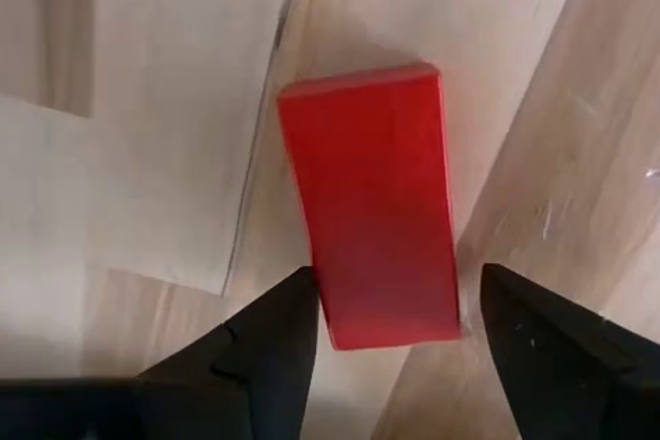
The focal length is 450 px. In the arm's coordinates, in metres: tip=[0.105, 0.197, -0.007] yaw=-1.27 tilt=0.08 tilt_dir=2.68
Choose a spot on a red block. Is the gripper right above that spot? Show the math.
Red block: pixel (371, 205)
Going straight down, the gripper lands at: (406, 283)
Error right in the picture ≈ -0.008 m
Error up in the picture ≈ 0.024 m
Picture right, in the arm's axes = (cos(yaw), sin(yaw)) = (cos(-1.27), sin(-1.27)) = (0.296, -0.955)
Picture up, in the arm's axes = (-sin(yaw), cos(yaw)) = (0.955, 0.296)
Move = error right · picture right + error up · picture up = -0.008 · (0.296, -0.955) + 0.024 · (0.955, 0.296) = (0.021, 0.015) m
New position = tip + move = (0.105, 0.197) + (0.021, 0.015) = (0.126, 0.212) m
Length of the move = √(0.021² + 0.015²) = 0.026 m
Lined up (within 0.02 m)? 0.026 ≥ 0.02, so no
